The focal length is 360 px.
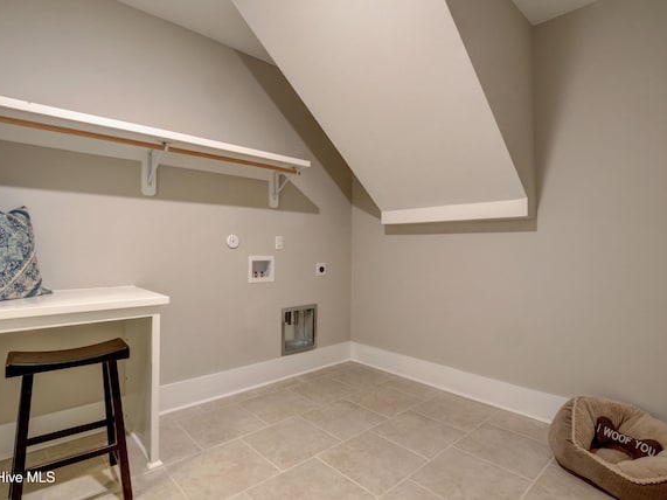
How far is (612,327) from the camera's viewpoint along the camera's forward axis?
83.2 inches

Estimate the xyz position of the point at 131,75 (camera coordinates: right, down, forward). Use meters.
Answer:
(-1.23, -1.06, 2.17)

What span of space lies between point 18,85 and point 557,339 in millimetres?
3363

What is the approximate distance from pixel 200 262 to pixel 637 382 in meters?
2.70

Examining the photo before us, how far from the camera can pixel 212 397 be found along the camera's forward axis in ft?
8.30

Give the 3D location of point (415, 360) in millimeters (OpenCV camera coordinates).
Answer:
(674, 914, 3017)

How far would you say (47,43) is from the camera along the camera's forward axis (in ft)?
6.17

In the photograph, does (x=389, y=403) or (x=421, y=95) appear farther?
(x=389, y=403)

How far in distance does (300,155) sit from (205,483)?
238cm

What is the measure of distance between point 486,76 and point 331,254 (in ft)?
6.27

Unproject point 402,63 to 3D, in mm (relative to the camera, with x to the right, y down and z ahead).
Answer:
(363, -987, 1929)

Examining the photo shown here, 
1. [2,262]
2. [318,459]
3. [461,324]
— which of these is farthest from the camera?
[461,324]

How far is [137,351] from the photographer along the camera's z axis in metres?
1.90

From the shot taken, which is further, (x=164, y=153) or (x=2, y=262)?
(x=164, y=153)

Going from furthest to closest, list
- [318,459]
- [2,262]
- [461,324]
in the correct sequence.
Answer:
[461,324]
[318,459]
[2,262]

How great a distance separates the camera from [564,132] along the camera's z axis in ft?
7.55

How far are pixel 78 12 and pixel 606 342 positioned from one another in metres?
3.53

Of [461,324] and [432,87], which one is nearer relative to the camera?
[432,87]

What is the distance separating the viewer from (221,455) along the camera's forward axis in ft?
6.08

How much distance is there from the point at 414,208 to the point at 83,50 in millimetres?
2342

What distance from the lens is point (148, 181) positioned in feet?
7.28

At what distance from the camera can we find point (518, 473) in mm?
1764

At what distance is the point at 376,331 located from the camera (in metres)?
3.33
